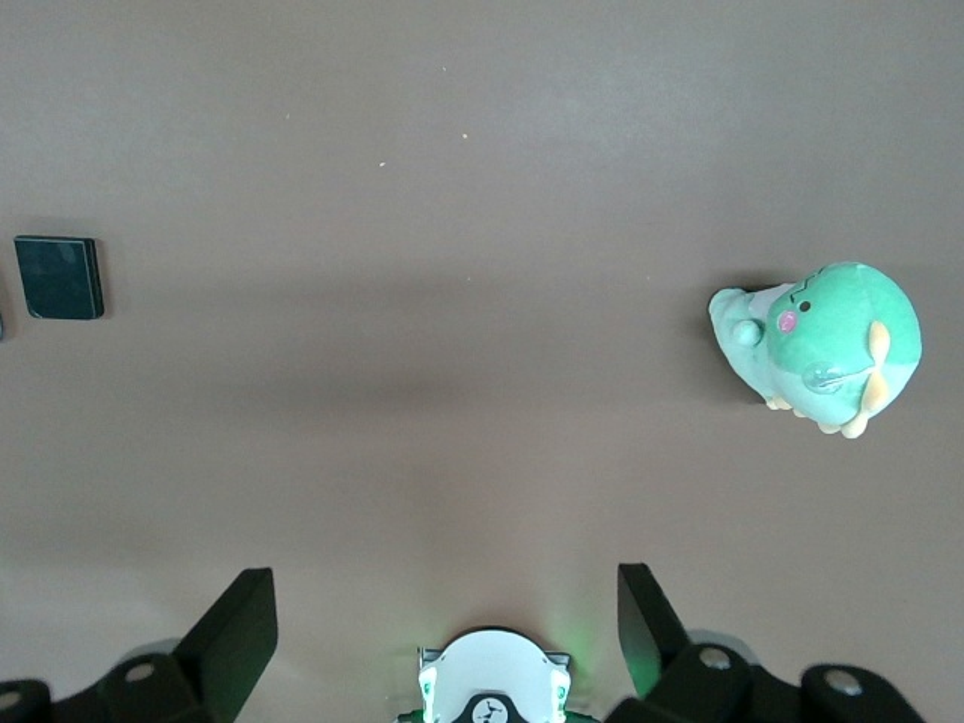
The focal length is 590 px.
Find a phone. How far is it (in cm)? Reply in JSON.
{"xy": [59, 277], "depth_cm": 58.8}
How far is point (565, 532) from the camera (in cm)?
66.7
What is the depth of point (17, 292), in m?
0.612
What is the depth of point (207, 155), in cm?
56.2
